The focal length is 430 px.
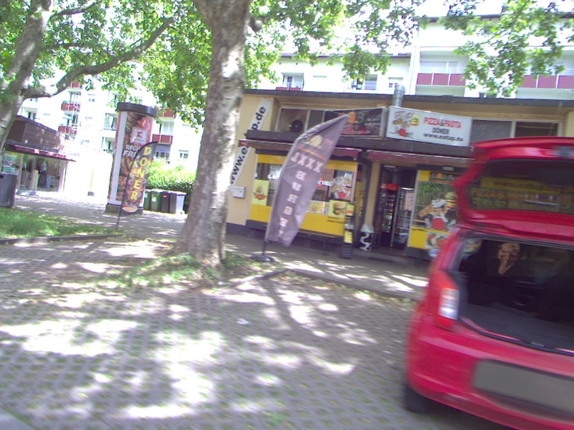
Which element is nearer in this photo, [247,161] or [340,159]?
[340,159]

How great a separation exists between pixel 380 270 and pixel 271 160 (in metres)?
4.64

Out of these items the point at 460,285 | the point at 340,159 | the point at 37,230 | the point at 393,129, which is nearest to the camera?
the point at 460,285

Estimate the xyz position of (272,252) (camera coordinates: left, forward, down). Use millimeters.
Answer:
(352, 10233, 866)

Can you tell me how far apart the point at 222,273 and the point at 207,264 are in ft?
0.93

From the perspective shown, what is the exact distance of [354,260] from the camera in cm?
1058

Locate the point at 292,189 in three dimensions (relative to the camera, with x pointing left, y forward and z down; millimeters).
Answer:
(-105, 8406, -489)

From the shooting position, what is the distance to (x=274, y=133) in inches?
513

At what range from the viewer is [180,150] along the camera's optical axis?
47.2 metres

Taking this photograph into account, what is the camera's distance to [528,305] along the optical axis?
4566 mm

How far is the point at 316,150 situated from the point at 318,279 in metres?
2.45

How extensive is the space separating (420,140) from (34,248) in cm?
866

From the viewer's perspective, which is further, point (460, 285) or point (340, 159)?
point (340, 159)

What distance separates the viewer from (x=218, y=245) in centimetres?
711

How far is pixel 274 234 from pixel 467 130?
554 centimetres

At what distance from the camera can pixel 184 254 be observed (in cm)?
715

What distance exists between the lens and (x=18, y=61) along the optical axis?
9237mm

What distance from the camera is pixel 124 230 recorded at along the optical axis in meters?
11.0

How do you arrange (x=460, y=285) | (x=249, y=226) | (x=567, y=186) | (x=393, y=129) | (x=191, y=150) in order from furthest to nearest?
(x=191, y=150) → (x=249, y=226) → (x=393, y=129) → (x=460, y=285) → (x=567, y=186)

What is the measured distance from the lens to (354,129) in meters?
11.0

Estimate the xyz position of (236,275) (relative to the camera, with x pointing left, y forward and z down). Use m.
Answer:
(0.86, 7.18, 0.98)

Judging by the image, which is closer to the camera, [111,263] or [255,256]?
[111,263]

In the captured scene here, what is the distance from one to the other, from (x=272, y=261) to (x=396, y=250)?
6.97m
